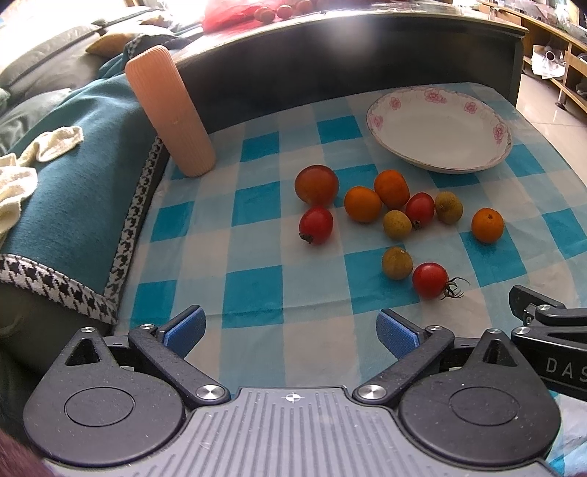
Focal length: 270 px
From where the picture was taken, pixel (x=161, y=305) is about 25.5 cm away.
From where the picture was taken, pixel (x=252, y=70) is about 34.1 cm away.
From where the picture was taken, pixel (x=180, y=67) is about 31.1 cm away.
From where the picture was taken, pixel (x=273, y=462) is about 4.0 cm away.
From where the picture was taken, pixel (x=310, y=279) is about 23.7 cm away.
From where the picture was taken, pixel (x=235, y=38) is about 29.3 cm away.
A straight line from pixel (x=252, y=70) to pixel (x=310, y=279) would be 31.7 cm long.
